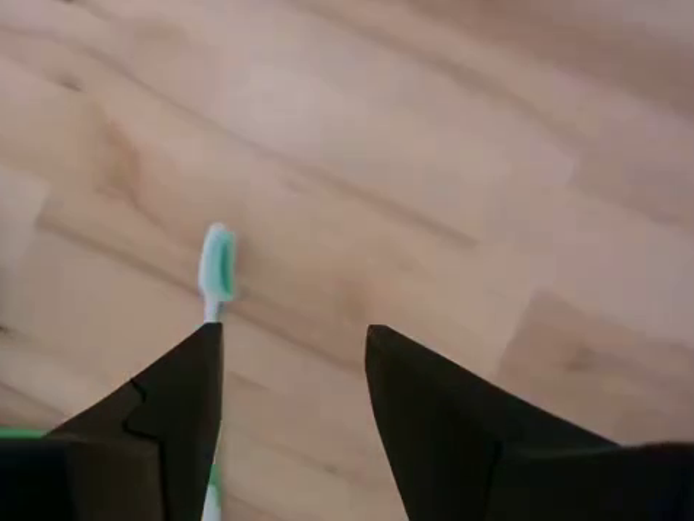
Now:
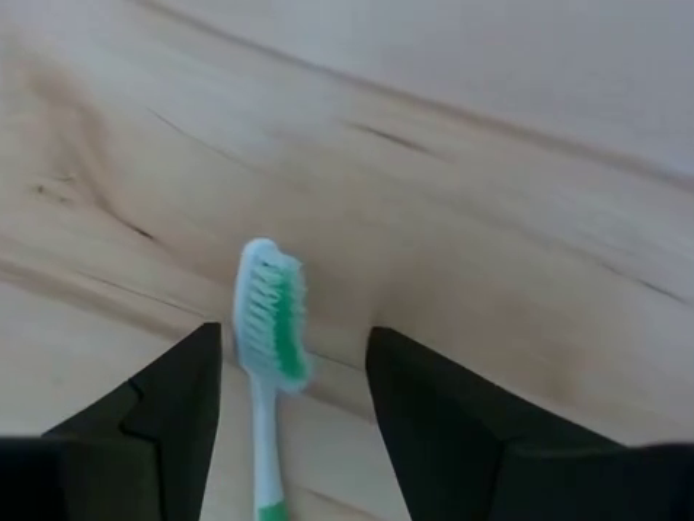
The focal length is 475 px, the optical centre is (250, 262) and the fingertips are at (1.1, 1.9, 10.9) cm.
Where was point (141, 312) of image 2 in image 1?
[147, 263]
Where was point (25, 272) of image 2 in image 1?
[81, 235]
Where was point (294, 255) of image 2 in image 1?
[235, 234]
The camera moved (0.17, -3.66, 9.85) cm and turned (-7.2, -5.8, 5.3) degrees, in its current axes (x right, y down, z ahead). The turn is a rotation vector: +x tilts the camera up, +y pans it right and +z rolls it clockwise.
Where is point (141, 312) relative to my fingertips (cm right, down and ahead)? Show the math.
Match in image 1: (147, 263)
Lens distortion: small
With the camera's turn undone = (147, 263) rotated by (7.2, 5.8, -5.3) degrees = (194, 211)
Shift in y = 211 − 312 = -101 px
Pixels from centre = 211 − 262 = -51 px
Depth = (focal length × move down − pixels from centre × move ahead) ÷ shift = (475 × (-3.66) − (-51) × 9.85) ÷ (-101) = (-1738.5 − (-502.35)) ÷ (-101) = -1236.15 ÷ (-101) = 12.2 cm
Right of the camera = (x − centre x) × depth ÷ focal length = (141 − 250) × 12.2 ÷ 475 = -2.8 cm
Down from the camera = (y − centre y) × depth ÷ focal length = (312 − 262) × 12.2 ÷ 475 = 1.3 cm
From the fingertips = (right, down, depth) − fingertips = (-2.8, 1.3, 12.2) − (1.1, 1.9, 10.9) = (-3.9, -0.6, 1.3) cm
Between the fingers? maybe
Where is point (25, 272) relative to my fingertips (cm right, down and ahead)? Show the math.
Match in image 1: (81, 235)
Lens distortion: small
With the camera's turn undone = (81, 235) rotated by (7.2, 5.8, -5.3) degrees = (127, 190)
Shift in x = 127 − 25 = 102 px
Pixels from centre = 127 − 250 = -123 px
Depth = (focal length × move right − pixels from centre × move ahead) ÷ shift = (475 × 0.17 − (-123) × 9.85) ÷ 102 = (80.75 − (-1211.55)) ÷ 102 = 1292.3 ÷ 102 = 12.7 cm
Right of the camera = (x − centre x) × depth ÷ focal length = (25 − 250) × 12.7 ÷ 475 = -6.0 cm
Down from the camera = (y − centre y) × depth ÷ focal length = (272 − 262) × 12.7 ÷ 475 = 0.3 cm
From the fingertips = (right, down, depth) − fingertips = (-6.0, 0.3, 12.7) − (1.1, 1.9, 10.9) = (-7.1, -1.6, 1.8) cm
Between the fingers? no
